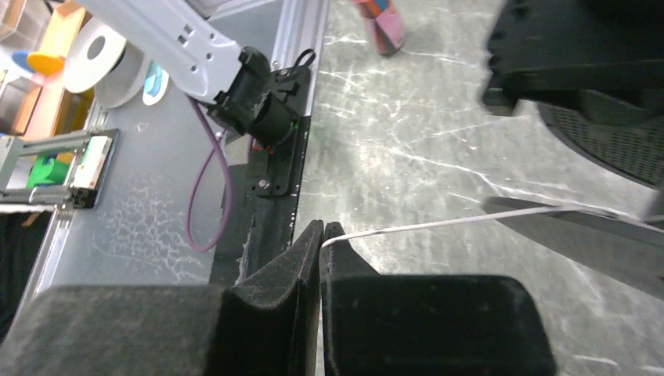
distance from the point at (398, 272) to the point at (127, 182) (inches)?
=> approx 20.3 inches
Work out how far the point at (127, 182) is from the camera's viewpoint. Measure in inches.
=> The depth is 23.9 inches.
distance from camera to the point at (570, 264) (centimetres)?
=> I'd estimate 29.8 centimetres.
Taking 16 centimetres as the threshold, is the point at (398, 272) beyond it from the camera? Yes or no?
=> Yes.
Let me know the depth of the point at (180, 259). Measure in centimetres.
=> About 49.2 centimetres from the camera.
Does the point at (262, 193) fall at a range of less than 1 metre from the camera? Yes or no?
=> Yes.
